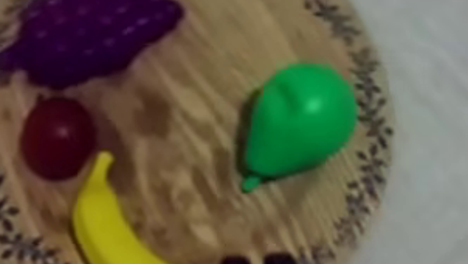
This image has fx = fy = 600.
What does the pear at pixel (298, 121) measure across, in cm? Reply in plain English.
The pear at pixel (298, 121) is roughly 8 centimeters across.
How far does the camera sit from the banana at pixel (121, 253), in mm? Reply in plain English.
Measured from the camera, the banana at pixel (121, 253) is 359 millimeters away.
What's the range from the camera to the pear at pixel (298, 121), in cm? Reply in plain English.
The range from the camera to the pear at pixel (298, 121) is 38 centimeters.
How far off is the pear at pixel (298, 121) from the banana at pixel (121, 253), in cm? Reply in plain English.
The Euclidean distance from the banana at pixel (121, 253) to the pear at pixel (298, 121) measures 14 centimeters.
